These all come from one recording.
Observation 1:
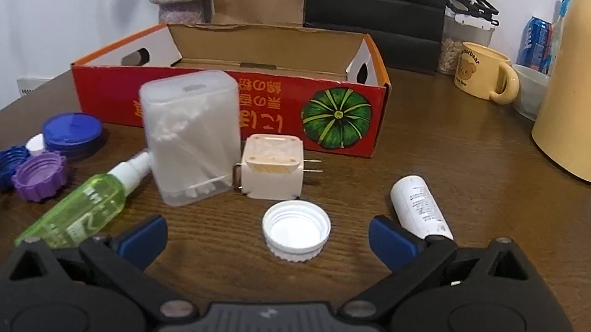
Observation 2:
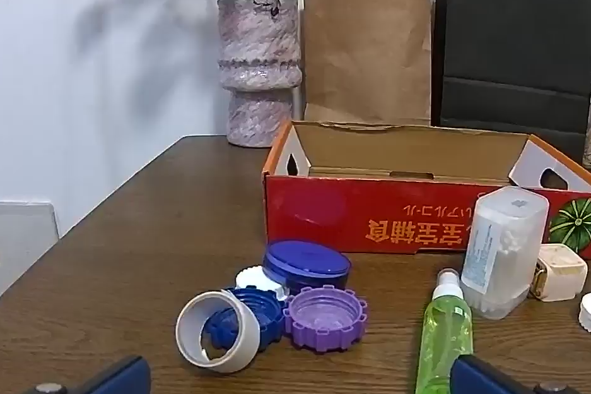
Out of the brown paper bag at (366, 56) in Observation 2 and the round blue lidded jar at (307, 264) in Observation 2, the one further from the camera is the brown paper bag.
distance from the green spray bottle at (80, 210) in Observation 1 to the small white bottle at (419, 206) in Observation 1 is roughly 0.216 m
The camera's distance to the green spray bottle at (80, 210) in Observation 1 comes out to 0.167 m.
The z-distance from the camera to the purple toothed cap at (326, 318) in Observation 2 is 0.299 m.
